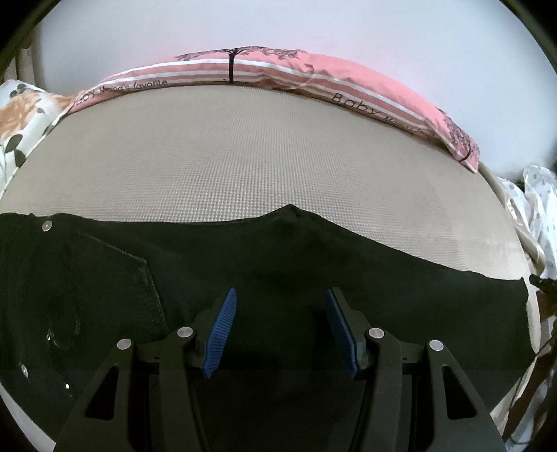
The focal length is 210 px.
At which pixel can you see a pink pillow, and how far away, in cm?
(348, 76), 28.0 cm

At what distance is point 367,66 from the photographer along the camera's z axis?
387 mm

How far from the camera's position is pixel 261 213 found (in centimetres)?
17.9

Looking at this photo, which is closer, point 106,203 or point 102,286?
point 102,286

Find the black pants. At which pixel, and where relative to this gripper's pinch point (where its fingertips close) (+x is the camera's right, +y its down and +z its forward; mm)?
[313,264], offset (24, -14, 18)

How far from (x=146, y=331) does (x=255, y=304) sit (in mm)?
74

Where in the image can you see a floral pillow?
[17,118]

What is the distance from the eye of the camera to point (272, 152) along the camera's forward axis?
226 mm

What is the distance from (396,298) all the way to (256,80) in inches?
14.86

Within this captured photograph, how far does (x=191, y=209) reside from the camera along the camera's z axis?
0.549 feet

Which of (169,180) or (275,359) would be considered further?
(169,180)

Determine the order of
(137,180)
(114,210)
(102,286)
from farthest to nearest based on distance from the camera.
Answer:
(137,180) > (114,210) > (102,286)

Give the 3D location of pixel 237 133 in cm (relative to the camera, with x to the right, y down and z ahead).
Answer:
(-5.1, -12.2, 23.5)

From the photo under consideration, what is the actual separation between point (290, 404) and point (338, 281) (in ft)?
0.30

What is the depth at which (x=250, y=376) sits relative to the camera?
0.10m

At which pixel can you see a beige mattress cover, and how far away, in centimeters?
(264, 166), 21.1 centimeters

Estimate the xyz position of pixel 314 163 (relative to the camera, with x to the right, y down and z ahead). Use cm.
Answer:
(3.9, -7.9, 22.9)

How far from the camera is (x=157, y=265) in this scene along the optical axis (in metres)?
0.12

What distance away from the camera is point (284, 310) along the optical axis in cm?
12.9

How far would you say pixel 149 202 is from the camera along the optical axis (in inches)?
6.39

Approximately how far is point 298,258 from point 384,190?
15.8cm
